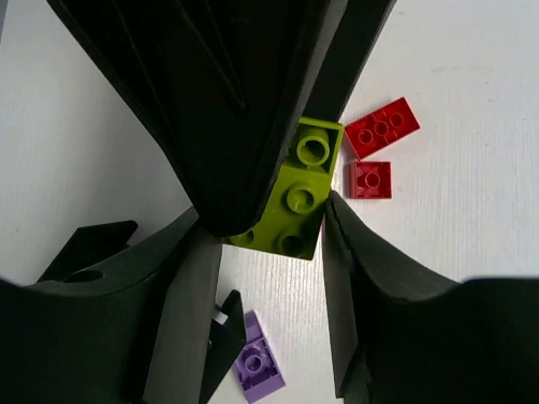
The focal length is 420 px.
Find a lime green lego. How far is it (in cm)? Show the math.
Location: (287, 232)
Edges: (268, 252), (303, 117)
Size in pixels = sqrt((303 - 268)^2 + (252 - 117)^2) = 139 px
True size: about 4.4 cm
Depth = focal length * true size / size in pixels = 420 * 4.4 / 139 = 13.3 cm
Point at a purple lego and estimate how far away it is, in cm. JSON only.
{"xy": [256, 367], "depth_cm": 32.5}
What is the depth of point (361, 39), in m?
0.143
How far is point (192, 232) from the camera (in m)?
0.103
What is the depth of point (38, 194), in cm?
33.5
